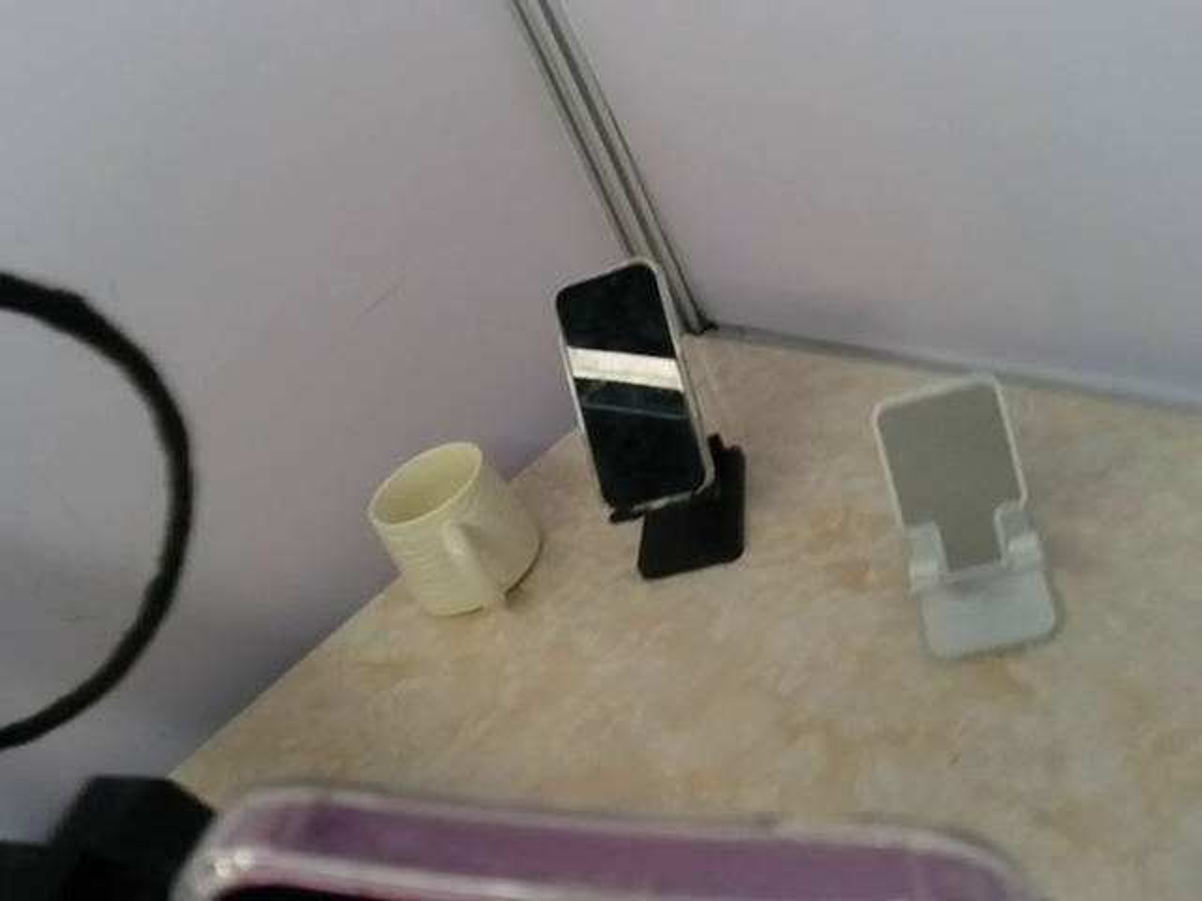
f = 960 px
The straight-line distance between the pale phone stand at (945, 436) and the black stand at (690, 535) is 0.21m.
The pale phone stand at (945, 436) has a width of 0.06m.
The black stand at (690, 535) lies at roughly 0.62m from the camera.
